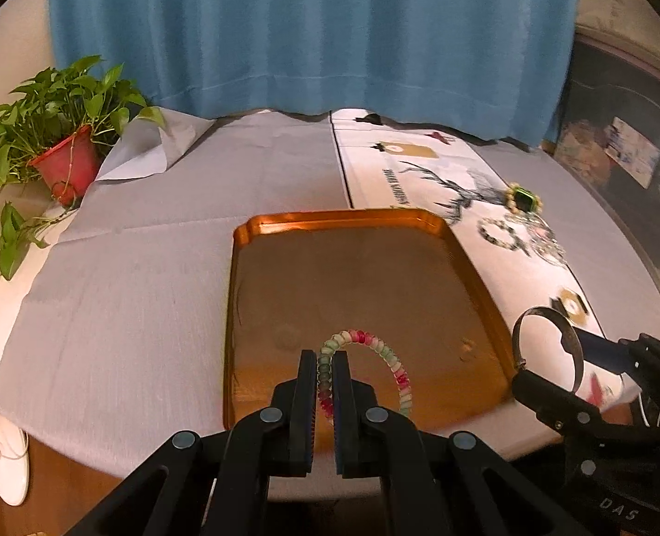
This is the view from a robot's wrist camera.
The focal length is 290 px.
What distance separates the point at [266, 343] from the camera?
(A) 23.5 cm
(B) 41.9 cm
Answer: (A) 23.5 cm
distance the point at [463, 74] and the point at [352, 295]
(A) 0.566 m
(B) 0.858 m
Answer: (A) 0.566 m
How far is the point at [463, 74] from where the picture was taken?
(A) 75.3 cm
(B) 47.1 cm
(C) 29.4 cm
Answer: (B) 47.1 cm
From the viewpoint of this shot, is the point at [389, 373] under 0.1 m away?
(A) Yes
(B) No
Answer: (B) No
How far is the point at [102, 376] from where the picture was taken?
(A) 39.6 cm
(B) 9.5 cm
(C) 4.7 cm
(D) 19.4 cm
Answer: (D) 19.4 cm
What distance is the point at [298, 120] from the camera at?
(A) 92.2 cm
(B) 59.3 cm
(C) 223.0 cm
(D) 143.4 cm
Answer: (B) 59.3 cm
